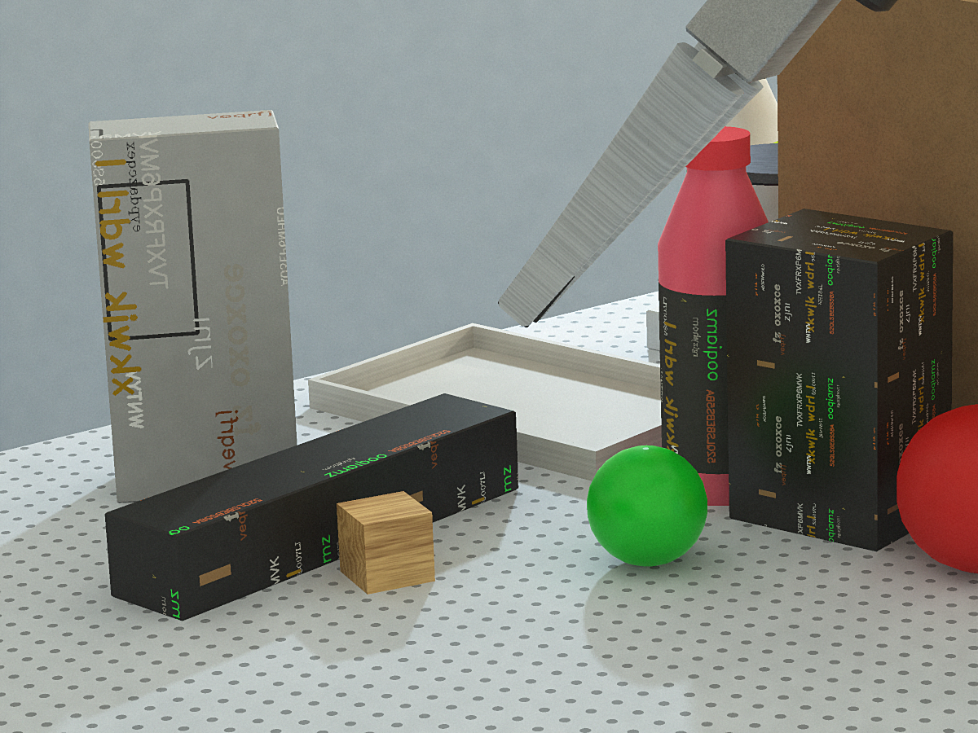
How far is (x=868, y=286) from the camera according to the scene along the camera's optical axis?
126.3 centimetres

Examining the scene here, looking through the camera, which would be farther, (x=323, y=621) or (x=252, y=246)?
(x=252, y=246)

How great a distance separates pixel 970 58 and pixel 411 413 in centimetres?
29.5

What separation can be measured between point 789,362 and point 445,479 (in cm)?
16.5

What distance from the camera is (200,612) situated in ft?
4.117

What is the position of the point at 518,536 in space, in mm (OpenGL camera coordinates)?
(13, -74, -1330)

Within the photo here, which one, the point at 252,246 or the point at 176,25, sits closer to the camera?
the point at 252,246

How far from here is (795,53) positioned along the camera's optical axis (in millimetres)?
1149

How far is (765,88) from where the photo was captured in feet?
5.386

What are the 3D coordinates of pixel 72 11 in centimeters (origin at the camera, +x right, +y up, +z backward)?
(-50.6, 43.2, -370.9)

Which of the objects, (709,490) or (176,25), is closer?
(709,490)

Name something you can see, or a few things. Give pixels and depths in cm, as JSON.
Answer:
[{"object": "box", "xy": [297, 500], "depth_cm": 128.5}]

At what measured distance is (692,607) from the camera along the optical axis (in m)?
1.243

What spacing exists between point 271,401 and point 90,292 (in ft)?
8.081

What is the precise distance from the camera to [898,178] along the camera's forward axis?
4.482ft

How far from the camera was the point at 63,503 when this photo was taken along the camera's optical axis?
139.3 centimetres

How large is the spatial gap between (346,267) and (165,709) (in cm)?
267.1

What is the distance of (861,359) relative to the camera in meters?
1.275
